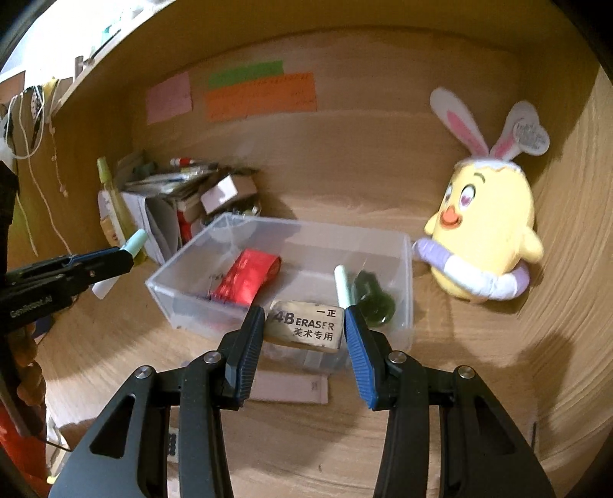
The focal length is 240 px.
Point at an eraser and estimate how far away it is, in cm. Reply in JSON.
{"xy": [304, 326], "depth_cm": 11.7}
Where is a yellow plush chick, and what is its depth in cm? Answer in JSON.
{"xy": [484, 238], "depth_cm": 19.1}
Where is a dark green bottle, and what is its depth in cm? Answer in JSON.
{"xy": [373, 301], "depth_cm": 21.7}
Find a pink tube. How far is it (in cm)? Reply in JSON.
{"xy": [290, 387], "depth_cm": 19.8}
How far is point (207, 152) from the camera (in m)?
0.406
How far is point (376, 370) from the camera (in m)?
0.069
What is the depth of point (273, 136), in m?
0.358
